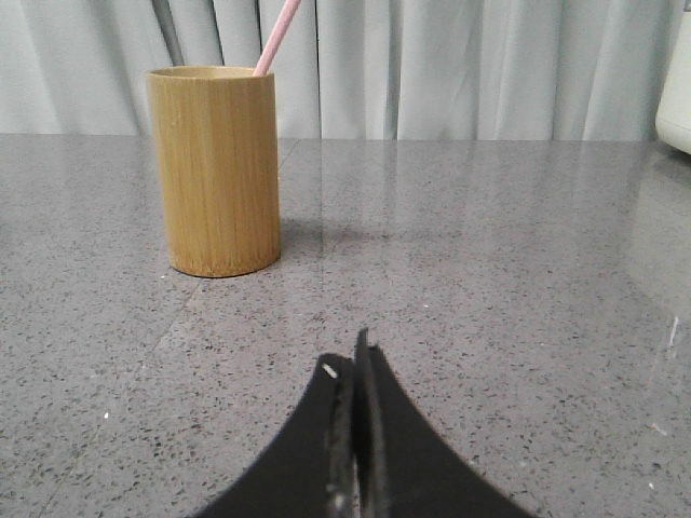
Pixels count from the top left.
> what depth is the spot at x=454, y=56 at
70.5cm
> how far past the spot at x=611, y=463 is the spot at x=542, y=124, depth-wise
51.6cm
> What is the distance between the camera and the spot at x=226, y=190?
33.8cm
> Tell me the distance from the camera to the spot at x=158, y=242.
42.1cm
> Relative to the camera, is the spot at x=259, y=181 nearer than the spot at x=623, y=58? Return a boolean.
True
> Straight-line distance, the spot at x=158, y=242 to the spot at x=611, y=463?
33.9cm
